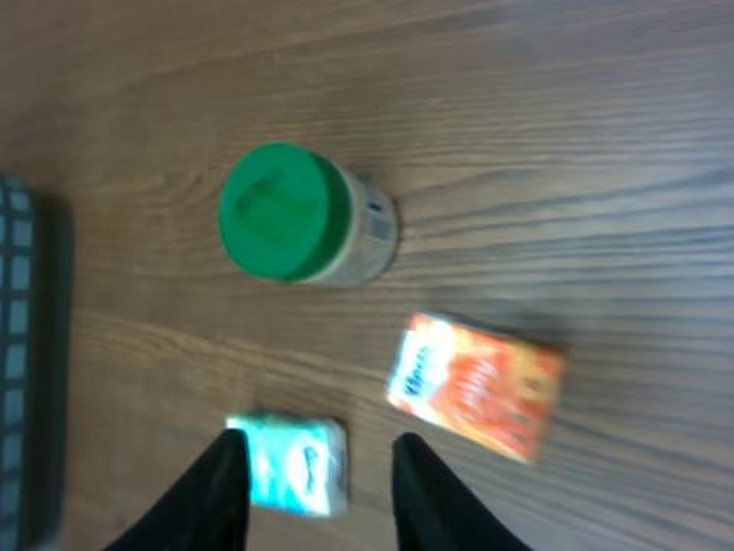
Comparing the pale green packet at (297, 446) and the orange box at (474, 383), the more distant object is the pale green packet.
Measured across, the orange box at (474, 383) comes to 2.0 inches.
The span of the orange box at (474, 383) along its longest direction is 3.0 inches.
